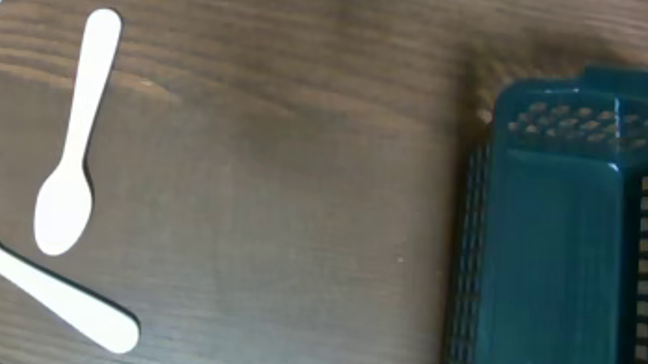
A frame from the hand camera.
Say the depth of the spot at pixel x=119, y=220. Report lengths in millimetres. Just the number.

362

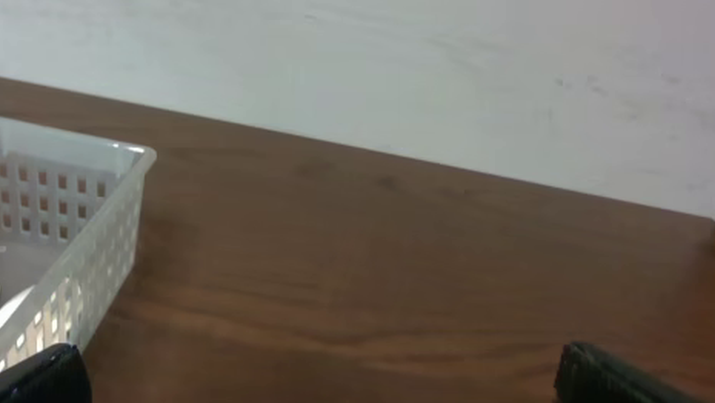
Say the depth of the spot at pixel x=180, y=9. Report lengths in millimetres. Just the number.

541

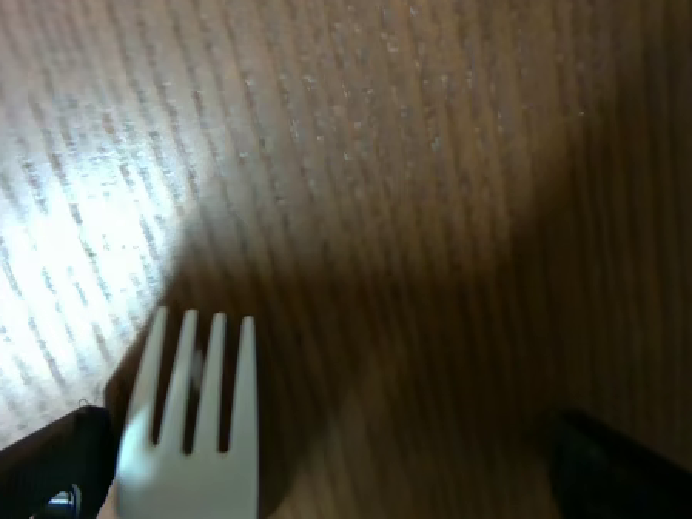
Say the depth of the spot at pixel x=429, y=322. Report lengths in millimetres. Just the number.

90

